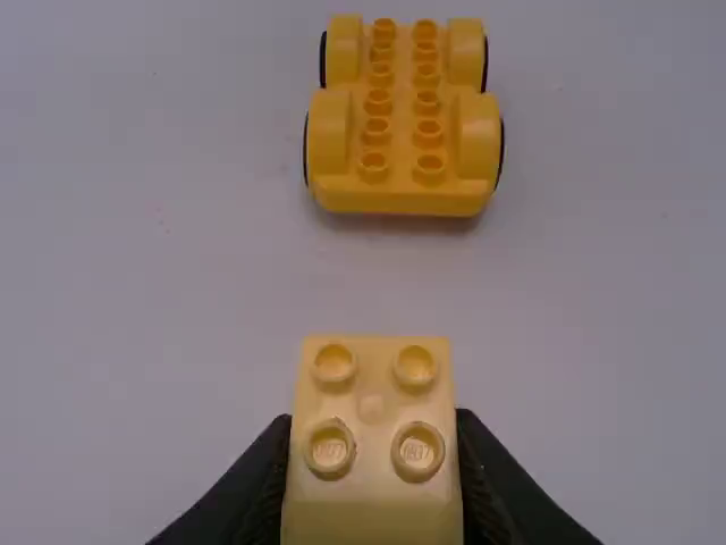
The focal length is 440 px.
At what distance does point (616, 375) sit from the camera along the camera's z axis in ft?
0.38

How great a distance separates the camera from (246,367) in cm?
11.7

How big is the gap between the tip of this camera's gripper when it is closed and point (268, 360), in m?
0.04

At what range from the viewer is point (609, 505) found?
9.9cm

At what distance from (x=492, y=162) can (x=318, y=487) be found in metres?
0.10

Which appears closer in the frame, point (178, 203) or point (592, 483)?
point (592, 483)

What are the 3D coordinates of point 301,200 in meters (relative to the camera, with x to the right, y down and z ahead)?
(-0.024, -0.026, 0.151)

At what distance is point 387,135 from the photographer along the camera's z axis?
0.13m

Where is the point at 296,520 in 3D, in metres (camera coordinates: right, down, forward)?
(-0.013, 0.043, 0.077)

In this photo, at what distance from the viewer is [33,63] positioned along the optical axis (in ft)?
0.65

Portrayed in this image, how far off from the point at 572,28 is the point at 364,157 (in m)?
0.16

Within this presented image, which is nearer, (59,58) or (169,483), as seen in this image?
(169,483)

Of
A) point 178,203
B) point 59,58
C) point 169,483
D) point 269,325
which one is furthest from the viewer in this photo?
point 59,58

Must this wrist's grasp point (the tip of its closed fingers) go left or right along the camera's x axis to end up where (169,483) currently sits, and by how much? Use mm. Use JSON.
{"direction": "left", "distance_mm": 47}

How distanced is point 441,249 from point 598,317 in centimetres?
4.9

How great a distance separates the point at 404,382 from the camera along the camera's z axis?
8.6cm

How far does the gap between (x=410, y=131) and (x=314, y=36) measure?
0.360 feet

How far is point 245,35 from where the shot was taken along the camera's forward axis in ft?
0.70

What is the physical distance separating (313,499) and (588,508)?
64 millimetres

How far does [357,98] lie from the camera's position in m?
0.14

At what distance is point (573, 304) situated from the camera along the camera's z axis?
128mm

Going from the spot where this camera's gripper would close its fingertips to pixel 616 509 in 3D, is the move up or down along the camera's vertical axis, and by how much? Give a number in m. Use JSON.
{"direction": "down", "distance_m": 0.018}

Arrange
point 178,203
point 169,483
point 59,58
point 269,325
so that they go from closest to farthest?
point 169,483 → point 269,325 → point 178,203 → point 59,58

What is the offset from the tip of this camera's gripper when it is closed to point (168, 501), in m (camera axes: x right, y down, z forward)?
(-0.046, 0.016, 0.004)

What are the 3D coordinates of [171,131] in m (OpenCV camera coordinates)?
(-0.079, -0.057, 0.172)

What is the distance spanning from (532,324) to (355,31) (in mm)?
113

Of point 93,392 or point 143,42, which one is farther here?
point 143,42
